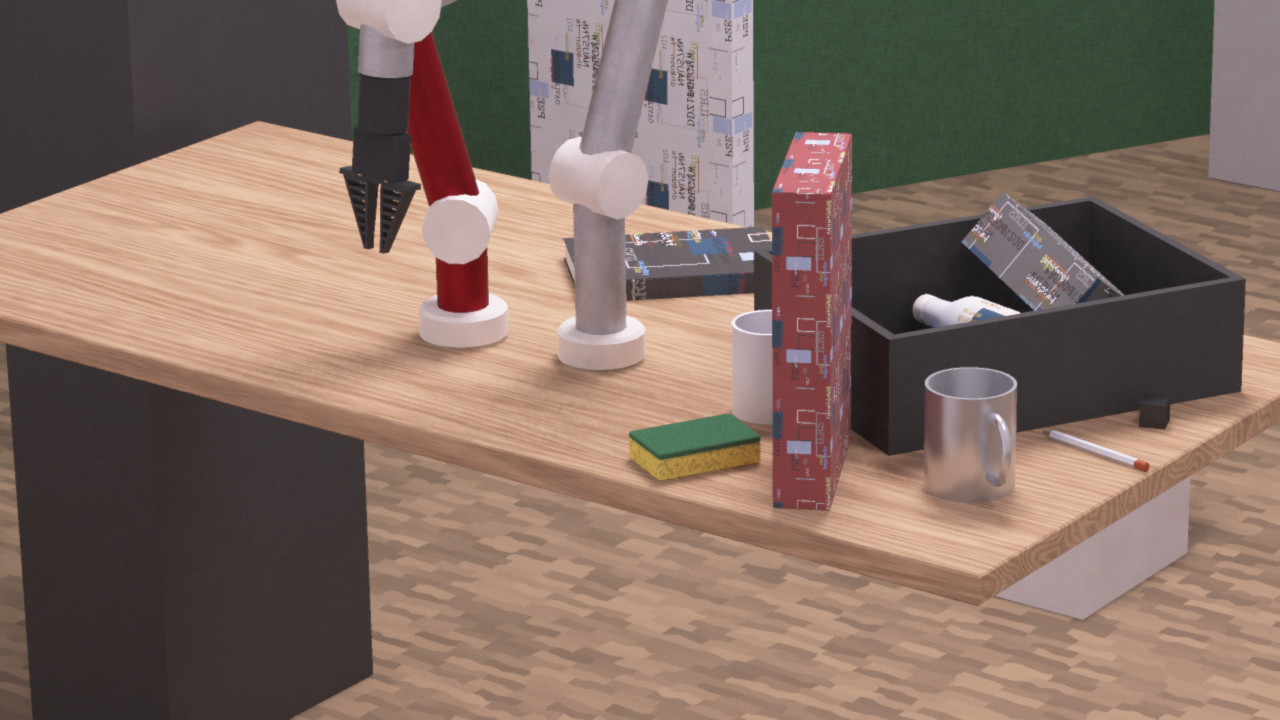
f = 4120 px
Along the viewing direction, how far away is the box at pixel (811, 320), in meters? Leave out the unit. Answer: 3.80
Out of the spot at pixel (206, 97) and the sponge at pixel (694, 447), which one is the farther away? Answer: spot at pixel (206, 97)
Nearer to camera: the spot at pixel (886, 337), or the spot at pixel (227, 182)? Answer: spot at pixel (886, 337)
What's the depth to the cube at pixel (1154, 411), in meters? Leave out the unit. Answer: 4.04
